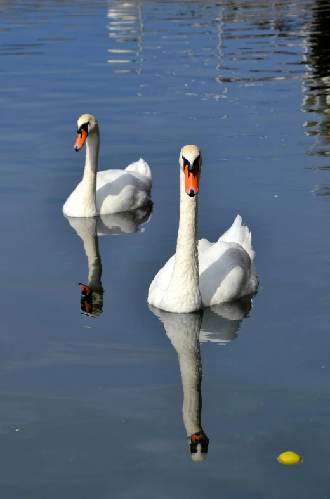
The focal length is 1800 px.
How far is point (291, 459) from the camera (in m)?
12.80
